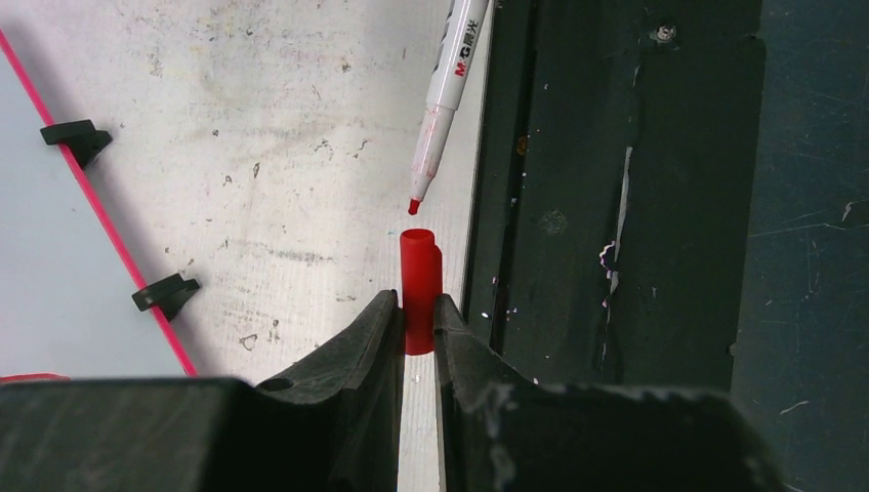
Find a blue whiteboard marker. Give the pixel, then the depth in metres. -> blue whiteboard marker not visible
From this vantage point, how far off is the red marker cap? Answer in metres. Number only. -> 0.141
